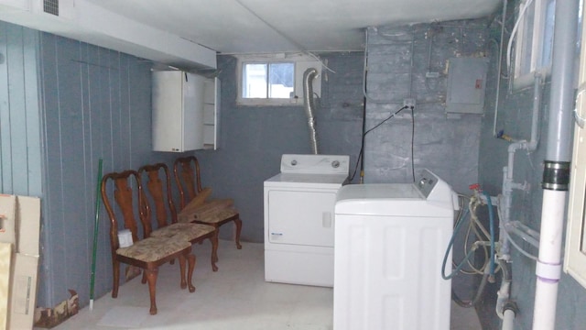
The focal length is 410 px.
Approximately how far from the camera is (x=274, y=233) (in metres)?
3.46

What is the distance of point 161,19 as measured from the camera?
9.85 ft

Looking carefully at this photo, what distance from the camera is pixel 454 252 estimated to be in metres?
3.02

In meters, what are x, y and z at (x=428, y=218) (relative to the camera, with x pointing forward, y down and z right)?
(2.17, 0.28, 0.71)

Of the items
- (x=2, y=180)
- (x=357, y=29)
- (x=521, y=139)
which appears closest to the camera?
(x=521, y=139)

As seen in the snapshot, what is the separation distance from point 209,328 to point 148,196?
5.18ft

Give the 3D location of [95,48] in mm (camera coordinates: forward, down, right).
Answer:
(3088, -869, -1468)

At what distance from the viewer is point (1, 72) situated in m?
2.62

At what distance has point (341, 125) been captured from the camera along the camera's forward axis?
4.32m

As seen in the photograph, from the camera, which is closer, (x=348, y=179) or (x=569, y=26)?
(x=569, y=26)

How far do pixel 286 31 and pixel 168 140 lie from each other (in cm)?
148

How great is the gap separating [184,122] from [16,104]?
55.9 inches

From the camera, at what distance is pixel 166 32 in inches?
135

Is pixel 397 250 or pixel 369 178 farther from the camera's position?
pixel 369 178

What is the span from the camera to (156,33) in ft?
10.8

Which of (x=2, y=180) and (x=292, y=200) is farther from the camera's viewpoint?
(x=292, y=200)

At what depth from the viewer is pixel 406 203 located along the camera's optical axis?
7.15 feet

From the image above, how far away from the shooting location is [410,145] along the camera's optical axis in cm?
304

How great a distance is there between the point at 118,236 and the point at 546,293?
2.78 m

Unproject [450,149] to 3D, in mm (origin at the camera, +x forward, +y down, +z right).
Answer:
(2969, -108, 1130)

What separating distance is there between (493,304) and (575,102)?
156 centimetres

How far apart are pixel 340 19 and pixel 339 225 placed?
1.54 metres

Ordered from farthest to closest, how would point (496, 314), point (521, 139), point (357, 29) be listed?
point (357, 29)
point (496, 314)
point (521, 139)
